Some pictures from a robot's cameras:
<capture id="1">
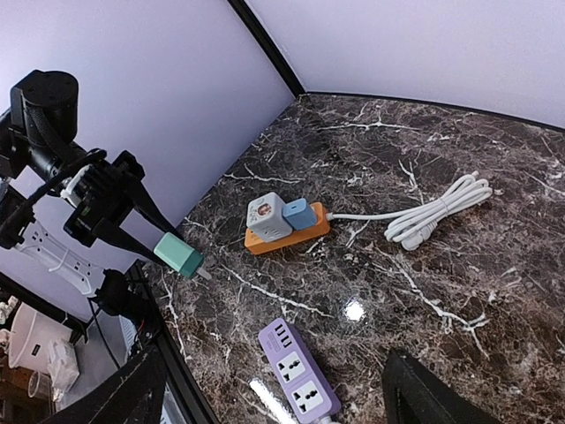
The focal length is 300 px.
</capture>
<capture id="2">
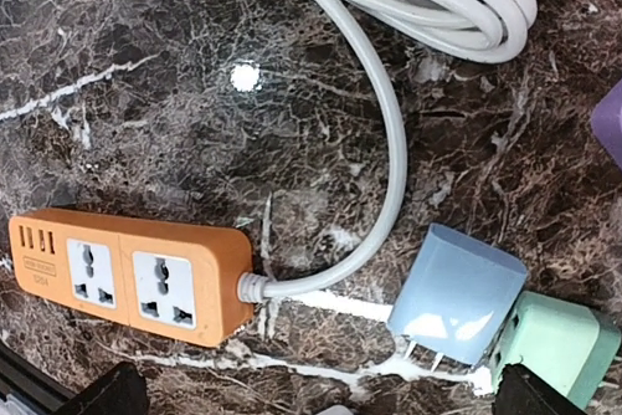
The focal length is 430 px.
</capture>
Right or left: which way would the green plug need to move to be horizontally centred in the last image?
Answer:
left
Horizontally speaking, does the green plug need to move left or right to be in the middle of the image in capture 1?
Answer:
right
